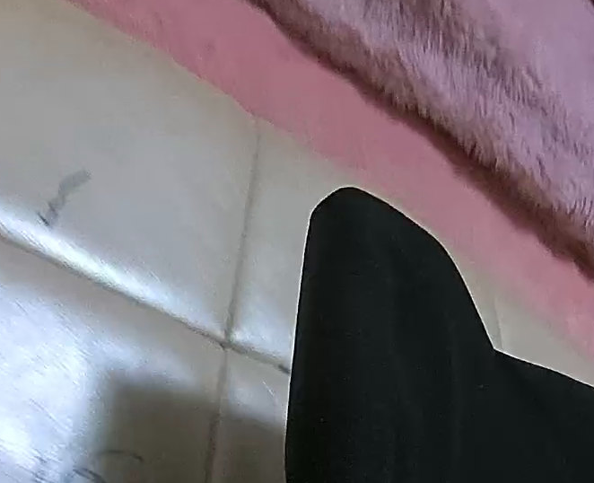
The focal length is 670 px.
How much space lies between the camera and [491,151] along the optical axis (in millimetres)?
472

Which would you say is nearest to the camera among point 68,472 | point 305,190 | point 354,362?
point 354,362

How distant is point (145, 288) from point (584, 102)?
0.417 meters

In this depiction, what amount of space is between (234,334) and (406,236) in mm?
117

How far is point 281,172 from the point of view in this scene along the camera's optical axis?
0.367m

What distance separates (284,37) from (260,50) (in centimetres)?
2.3

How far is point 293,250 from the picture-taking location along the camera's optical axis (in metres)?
0.340

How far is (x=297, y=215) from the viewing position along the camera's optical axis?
35.7 centimetres

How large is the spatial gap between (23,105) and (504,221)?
0.368 metres

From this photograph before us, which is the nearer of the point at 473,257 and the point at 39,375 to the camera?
the point at 39,375

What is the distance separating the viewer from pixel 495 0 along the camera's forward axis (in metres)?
0.448

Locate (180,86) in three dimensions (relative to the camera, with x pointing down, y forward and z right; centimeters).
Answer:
(-8.4, 35.1, -6.2)

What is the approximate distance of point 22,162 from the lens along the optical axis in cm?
26.0

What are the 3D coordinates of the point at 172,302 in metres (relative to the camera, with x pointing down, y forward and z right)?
(0.025, 0.274, -0.052)

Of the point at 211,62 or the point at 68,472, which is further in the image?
the point at 211,62

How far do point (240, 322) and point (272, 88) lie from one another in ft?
0.565

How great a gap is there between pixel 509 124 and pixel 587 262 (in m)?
0.194

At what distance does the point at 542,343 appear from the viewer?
18.50 inches

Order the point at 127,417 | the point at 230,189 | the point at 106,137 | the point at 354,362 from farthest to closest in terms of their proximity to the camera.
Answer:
the point at 230,189
the point at 106,137
the point at 127,417
the point at 354,362

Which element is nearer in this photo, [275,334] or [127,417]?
[127,417]

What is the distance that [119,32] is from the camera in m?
0.345

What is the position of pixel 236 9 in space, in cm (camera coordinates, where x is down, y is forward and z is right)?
(-14.5, 39.8, -3.8)

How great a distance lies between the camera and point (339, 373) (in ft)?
0.501
